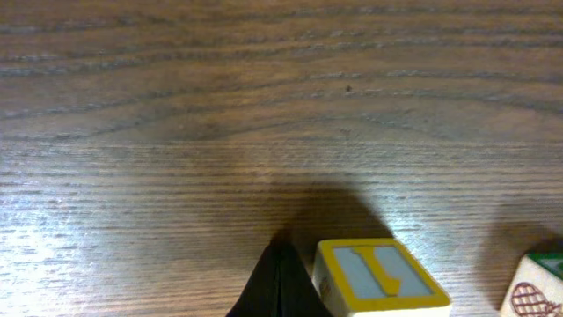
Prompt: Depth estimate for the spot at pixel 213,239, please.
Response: 92 mm.

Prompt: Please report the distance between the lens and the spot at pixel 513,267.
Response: 114 mm.

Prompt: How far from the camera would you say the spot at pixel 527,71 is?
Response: 87 mm.

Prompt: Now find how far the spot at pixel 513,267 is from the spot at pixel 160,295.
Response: 136 mm.

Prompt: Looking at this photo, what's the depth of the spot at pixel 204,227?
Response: 90 mm.

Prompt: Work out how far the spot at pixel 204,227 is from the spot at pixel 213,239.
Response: 5 mm.

